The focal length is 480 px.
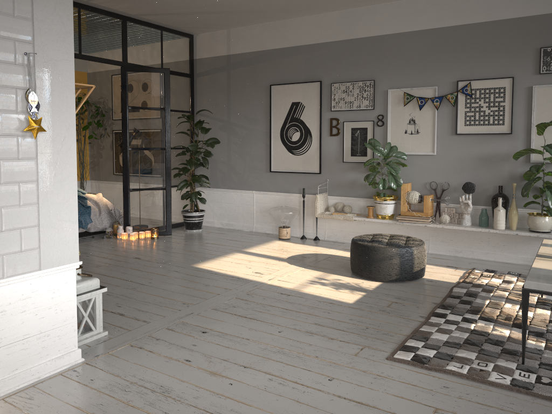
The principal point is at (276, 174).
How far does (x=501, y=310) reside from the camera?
3.63 m

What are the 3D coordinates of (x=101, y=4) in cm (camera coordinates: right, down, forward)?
(-214, -209, 586)

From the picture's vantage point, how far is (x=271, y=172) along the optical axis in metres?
6.80

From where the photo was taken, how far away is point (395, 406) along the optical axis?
2.33m

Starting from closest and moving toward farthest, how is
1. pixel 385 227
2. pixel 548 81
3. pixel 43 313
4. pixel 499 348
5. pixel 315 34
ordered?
1. pixel 43 313
2. pixel 499 348
3. pixel 548 81
4. pixel 385 227
5. pixel 315 34

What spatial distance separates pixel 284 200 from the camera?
6.75 metres

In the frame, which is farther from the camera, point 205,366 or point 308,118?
point 308,118

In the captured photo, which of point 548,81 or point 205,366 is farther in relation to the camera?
point 548,81

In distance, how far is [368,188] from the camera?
6053mm

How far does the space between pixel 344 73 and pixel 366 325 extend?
144 inches

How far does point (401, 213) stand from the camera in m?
5.56

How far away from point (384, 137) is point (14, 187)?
4.41m

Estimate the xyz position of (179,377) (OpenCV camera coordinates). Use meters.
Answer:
(-0.53, 1.11, 2.61)

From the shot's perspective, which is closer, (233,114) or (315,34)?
(315,34)

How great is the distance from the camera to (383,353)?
115 inches

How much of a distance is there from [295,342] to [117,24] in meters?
4.97

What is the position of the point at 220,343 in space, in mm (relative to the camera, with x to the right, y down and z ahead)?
(-355, 1085, 3067)

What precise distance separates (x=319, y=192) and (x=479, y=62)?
8.22ft

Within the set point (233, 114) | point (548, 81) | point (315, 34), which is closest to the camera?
point (548, 81)

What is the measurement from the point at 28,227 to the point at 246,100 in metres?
4.80

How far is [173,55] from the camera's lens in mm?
7173

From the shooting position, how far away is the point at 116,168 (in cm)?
863

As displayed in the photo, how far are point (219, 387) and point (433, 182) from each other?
3915 millimetres
